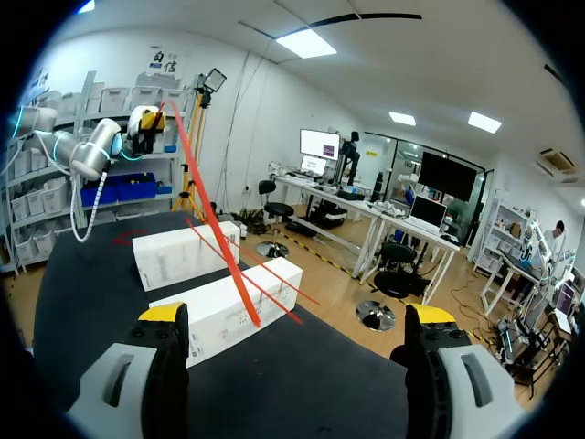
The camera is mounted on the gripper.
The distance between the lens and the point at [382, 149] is 16.6 feet.
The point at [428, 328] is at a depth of 0.2 feet.
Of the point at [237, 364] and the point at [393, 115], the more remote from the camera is the point at [393, 115].
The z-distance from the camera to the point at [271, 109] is 9.2 feet.
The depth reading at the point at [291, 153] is 11.7 feet.
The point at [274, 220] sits 9.7 feet from the camera.
